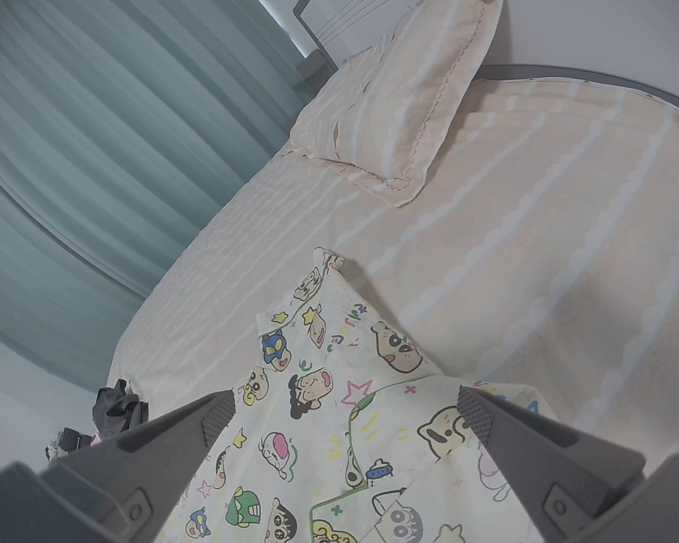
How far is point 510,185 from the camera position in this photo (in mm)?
220

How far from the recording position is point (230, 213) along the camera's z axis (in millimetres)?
845

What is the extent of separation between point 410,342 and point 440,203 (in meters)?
0.171

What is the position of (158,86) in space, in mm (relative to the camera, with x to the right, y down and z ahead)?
(-906, -931, 823)

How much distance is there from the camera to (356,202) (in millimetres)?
362

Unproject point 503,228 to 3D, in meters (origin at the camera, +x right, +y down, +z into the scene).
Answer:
(0.158, -0.042, 0.200)

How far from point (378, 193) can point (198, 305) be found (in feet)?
1.599

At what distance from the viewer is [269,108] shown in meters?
1.149

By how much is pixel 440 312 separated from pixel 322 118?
52.7 centimetres

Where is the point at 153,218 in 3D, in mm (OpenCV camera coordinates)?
(-1069, -311, 1140)

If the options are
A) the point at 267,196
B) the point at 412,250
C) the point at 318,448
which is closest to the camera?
the point at 318,448

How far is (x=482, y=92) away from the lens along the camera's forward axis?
33.1 centimetres

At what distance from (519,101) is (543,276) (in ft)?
1.044

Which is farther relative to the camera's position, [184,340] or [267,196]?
[267,196]

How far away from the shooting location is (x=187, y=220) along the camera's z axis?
4.042 ft

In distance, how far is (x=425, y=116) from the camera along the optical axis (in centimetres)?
29.9

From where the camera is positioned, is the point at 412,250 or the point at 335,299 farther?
the point at 412,250

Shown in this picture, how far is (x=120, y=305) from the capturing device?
1.269 metres

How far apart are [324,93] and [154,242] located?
1257 mm

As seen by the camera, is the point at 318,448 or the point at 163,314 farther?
the point at 163,314

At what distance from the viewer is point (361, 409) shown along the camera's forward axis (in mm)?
152

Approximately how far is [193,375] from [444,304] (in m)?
0.430

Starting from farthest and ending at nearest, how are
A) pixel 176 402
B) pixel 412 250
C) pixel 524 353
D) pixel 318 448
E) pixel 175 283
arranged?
pixel 175 283, pixel 176 402, pixel 412 250, pixel 318 448, pixel 524 353
